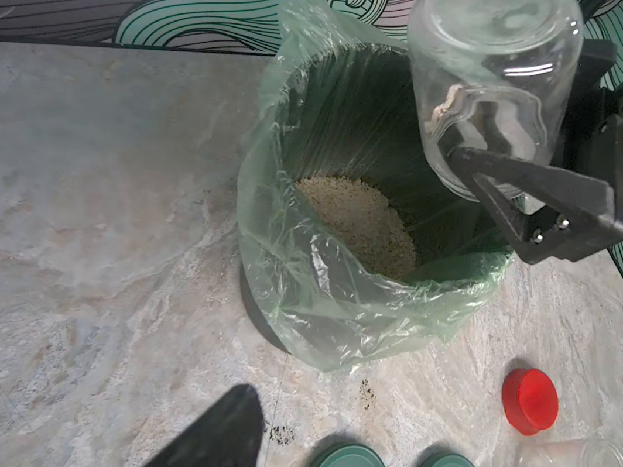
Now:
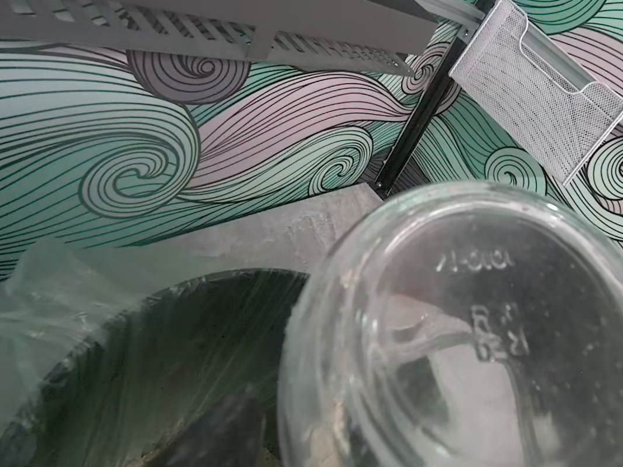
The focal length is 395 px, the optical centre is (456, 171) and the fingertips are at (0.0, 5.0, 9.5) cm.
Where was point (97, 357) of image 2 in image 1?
[330, 65]
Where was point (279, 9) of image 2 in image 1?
out of view
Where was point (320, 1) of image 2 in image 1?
out of view
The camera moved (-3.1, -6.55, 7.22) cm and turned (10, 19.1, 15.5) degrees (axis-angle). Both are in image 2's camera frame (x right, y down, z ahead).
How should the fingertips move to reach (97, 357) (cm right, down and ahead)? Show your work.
In image 1: (330, 65)
Lens distortion: small, but non-square pixels can throw off triangulation
Depth: about 17.9 cm
Right of the camera: about -16.3 cm
Down from the camera: about 7.9 cm
Offset = (right, down, depth) - fingertips = (-16.3, 7.9, 17.9) - (0.0, 5.0, 9.5) = (-16.3, 2.9, 8.4) cm
Is that point where the fingertips would close? no
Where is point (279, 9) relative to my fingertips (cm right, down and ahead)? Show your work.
In image 1: out of view, so can't triangulate
Depth: about 25.7 cm
Right of the camera: about -11.5 cm
Down from the camera: about -9.9 cm
Offset = (right, down, depth) - fingertips = (-11.5, -9.9, 25.7) - (0.0, 5.0, 9.5) = (-11.5, -14.9, 16.2) cm
Is that point where the fingertips would close? no
